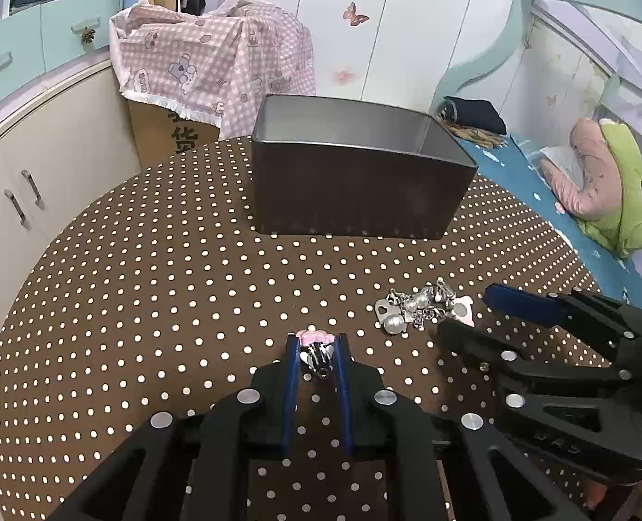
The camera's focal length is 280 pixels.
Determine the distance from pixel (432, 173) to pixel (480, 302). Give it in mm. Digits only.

93

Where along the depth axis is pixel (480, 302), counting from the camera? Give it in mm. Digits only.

175

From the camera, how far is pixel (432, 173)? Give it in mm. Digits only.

162

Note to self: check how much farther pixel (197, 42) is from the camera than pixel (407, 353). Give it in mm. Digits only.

395

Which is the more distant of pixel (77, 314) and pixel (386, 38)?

pixel (386, 38)

